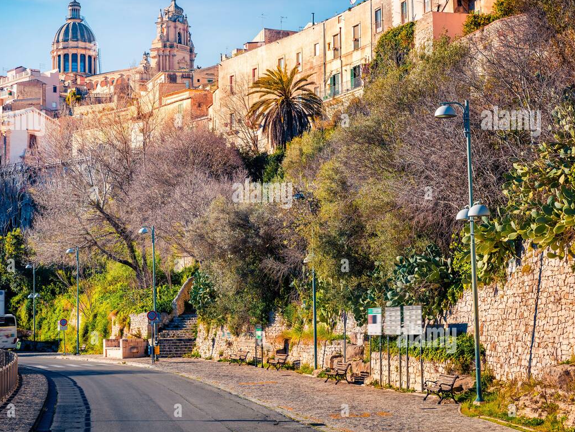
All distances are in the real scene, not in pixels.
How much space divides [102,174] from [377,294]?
1124 inches

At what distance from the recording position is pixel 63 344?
56.9 meters

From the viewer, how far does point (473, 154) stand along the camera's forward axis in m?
24.7

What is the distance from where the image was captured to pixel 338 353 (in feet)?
94.4

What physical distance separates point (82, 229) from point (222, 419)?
32074mm

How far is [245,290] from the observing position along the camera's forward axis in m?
36.6

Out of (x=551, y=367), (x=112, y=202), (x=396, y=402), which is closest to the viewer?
(x=551, y=367)

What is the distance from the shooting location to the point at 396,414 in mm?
18588

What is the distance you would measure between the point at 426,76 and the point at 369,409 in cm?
1620

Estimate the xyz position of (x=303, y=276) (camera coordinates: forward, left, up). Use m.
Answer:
(33.90, -0.67, -2.63)

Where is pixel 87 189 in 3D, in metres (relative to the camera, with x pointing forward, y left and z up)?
(48.75, 12.58, 1.68)

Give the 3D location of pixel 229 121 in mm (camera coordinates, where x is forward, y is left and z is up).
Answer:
(69096, 5173, 8369)

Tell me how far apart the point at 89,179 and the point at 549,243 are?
3708 cm

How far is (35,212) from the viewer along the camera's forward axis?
69556 millimetres

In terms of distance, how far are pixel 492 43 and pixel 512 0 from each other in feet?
29.7

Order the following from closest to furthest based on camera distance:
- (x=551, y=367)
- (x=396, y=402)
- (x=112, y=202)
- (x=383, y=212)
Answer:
(x=551, y=367) → (x=396, y=402) → (x=383, y=212) → (x=112, y=202)

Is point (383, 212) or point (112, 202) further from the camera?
point (112, 202)

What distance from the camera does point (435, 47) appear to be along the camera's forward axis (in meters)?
35.0

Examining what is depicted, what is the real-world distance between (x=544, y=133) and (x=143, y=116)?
135 ft

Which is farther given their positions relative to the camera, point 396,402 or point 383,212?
point 383,212

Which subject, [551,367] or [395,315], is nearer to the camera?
[551,367]

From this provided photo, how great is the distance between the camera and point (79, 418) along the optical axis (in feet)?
61.1

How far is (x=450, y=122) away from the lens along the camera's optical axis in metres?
25.7
